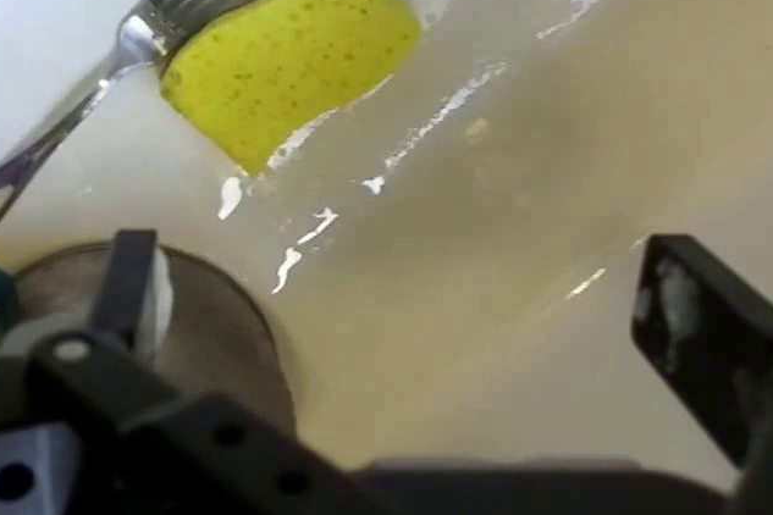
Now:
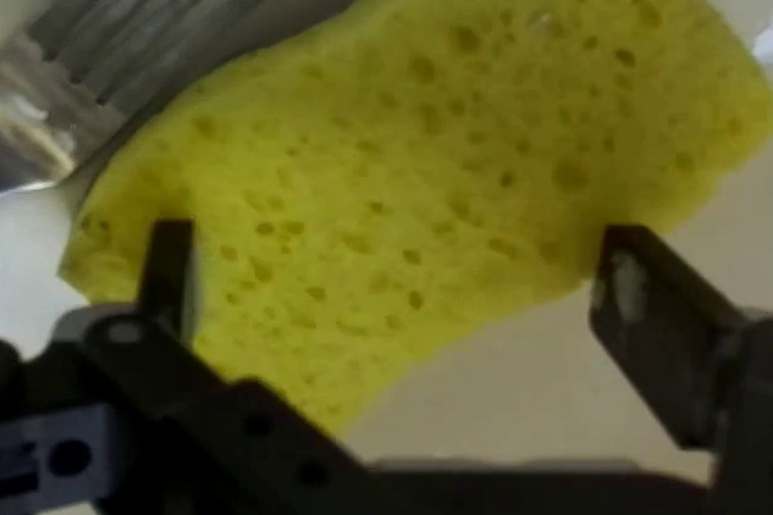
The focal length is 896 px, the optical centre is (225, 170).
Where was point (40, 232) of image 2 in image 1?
[151, 80]
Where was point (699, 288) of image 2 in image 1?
on the gripper
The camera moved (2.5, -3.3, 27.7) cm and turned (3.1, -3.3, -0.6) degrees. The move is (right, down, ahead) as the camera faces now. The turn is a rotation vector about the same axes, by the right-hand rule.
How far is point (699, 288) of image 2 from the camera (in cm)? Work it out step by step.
In image 1: it moves with the camera, so can't triangulate
Estimated depth ≈ 13.4 cm
